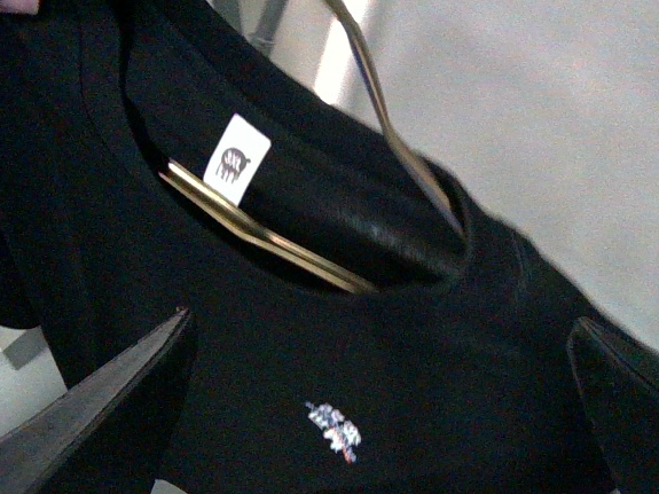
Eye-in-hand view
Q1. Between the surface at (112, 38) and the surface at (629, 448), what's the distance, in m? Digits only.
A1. 0.202

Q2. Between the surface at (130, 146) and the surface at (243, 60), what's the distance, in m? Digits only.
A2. 0.067

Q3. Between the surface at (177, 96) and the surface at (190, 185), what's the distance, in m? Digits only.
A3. 0.035

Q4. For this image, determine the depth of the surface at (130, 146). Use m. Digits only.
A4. 0.194

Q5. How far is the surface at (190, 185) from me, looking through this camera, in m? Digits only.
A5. 0.191

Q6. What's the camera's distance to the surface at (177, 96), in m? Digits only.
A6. 0.181

